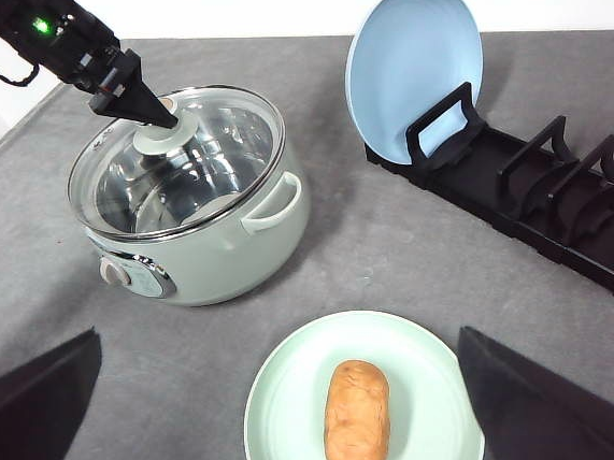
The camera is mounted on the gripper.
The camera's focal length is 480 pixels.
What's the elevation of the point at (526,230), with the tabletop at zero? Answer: 0.021 m
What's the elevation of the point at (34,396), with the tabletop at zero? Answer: 0.373 m
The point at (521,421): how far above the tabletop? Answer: 0.346 m
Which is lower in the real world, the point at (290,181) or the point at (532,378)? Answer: The point at (290,181)
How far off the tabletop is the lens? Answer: 0.443 m
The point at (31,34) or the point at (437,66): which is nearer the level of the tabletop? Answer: The point at (437,66)
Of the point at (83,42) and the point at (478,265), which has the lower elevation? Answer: The point at (478,265)
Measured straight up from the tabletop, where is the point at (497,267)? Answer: 0.000 m
